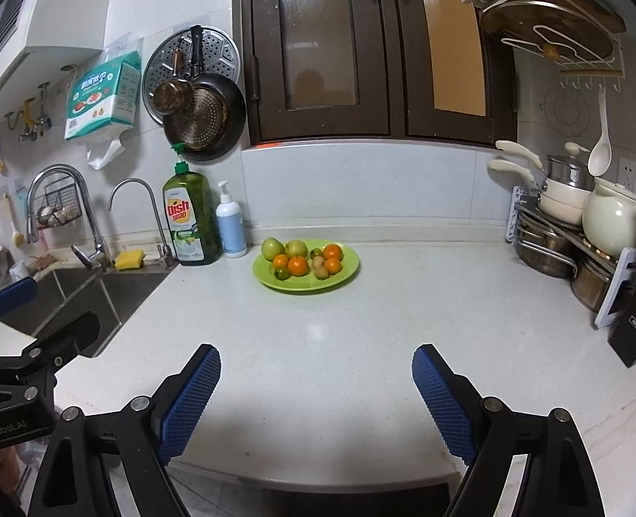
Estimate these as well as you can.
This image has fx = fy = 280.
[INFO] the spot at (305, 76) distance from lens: 605 mm.
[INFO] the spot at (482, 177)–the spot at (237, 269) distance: 658 mm.
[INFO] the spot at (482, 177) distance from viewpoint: 609 mm.
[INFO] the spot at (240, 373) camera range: 335 mm.
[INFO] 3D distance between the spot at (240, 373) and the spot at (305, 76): 690 mm.
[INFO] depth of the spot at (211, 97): 518 mm.
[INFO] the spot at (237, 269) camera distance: 606 mm.
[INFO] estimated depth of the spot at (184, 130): 558 mm.
